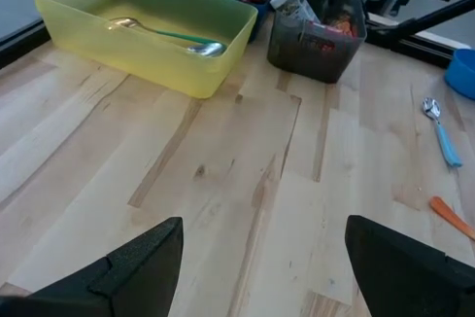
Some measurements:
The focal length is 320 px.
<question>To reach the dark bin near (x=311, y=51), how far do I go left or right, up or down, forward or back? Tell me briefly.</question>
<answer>Move the gripper 9.8 cm right, 6.8 cm up and 40.9 cm forward.</answer>
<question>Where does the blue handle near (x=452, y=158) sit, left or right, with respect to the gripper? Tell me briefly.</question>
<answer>Right.</answer>
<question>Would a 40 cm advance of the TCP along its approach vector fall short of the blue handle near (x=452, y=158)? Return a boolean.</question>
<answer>False</answer>
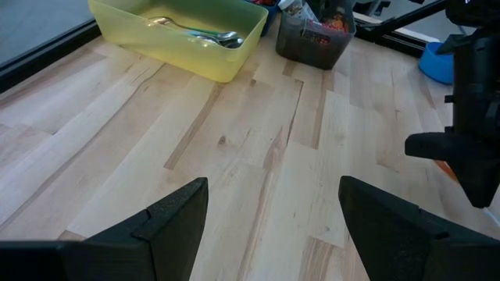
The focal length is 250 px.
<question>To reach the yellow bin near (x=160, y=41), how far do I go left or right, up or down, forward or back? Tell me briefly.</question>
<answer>Move the gripper 15.3 cm left, 7.0 cm up and 32.1 cm forward.</answer>
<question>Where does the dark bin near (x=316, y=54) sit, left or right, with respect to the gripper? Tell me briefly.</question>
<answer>Right.</answer>
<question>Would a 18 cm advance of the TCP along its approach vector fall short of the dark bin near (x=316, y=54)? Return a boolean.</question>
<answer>True</answer>
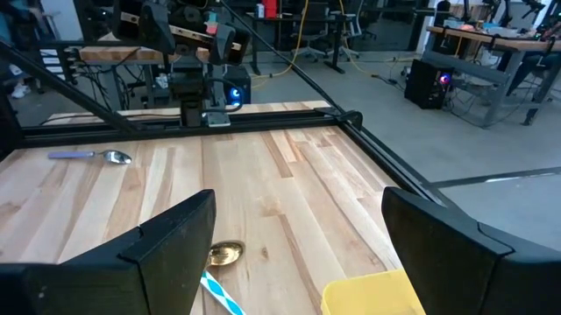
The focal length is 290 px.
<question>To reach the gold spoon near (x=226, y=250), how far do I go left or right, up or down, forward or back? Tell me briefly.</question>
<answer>Move the gripper 8.1 cm left, 19.7 cm down and 21.8 cm forward.</answer>
